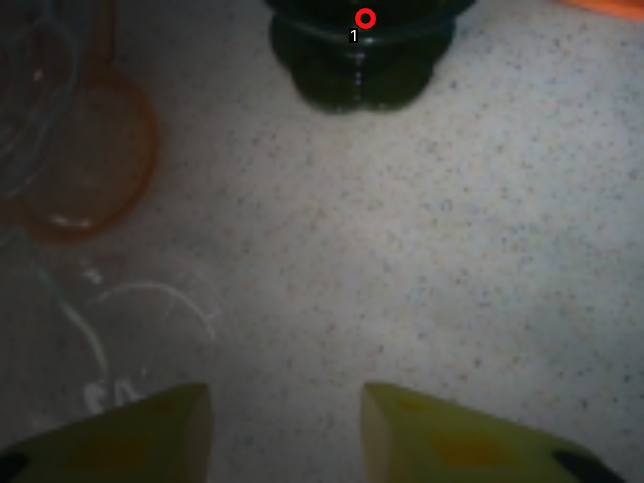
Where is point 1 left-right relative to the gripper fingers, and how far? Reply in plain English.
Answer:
My estimate is 1.7 inches to the right.
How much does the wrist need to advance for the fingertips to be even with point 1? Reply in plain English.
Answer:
Roughly 7.9 inches.
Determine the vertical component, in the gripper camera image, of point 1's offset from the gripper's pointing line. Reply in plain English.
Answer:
That's 2.7 inches up, gripper frame.
